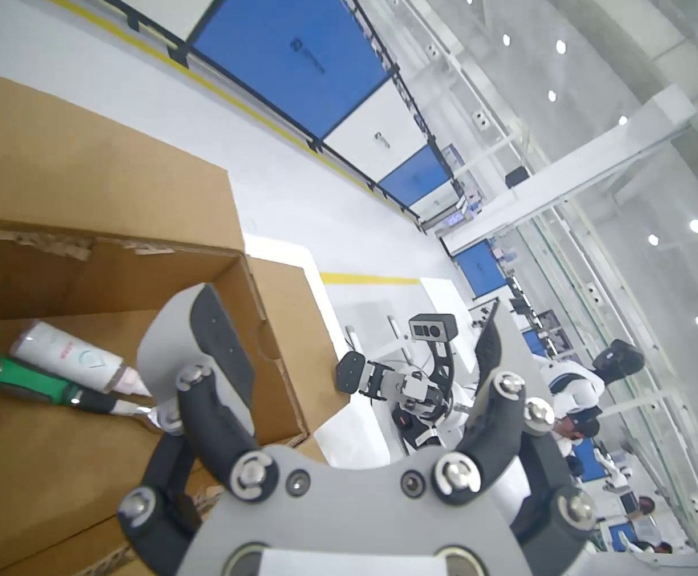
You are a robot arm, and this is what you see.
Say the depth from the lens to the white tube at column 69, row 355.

253 millimeters

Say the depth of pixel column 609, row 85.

3327 millimeters

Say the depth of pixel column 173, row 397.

76 millimeters

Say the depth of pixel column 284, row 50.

2170 millimeters

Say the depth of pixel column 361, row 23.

2186 millimeters

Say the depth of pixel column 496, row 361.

97 millimeters

